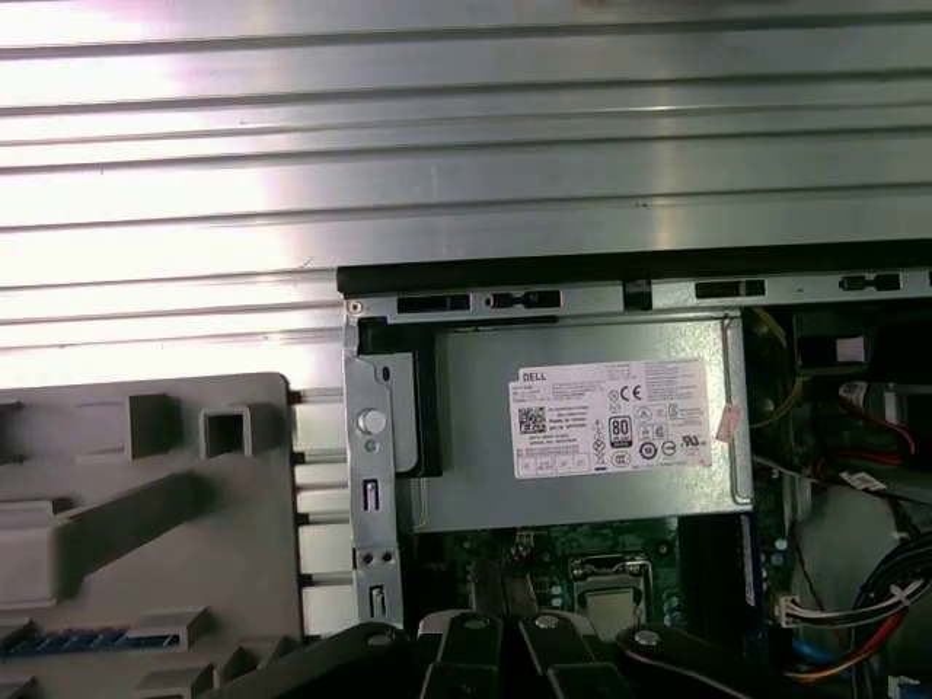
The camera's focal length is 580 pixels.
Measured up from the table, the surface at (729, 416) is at 0.154 m.
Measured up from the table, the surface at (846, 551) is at 0.000 m.
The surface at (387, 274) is 0.167 m above the table.
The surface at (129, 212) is 0.000 m above the table.
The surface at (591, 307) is 0.164 m above the table.
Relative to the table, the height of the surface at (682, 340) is 0.154 m.
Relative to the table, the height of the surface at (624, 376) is 0.154 m.
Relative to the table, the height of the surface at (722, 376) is 0.154 m.
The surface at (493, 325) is 0.155 m above the table.
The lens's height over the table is 0.377 m.
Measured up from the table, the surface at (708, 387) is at 0.154 m.
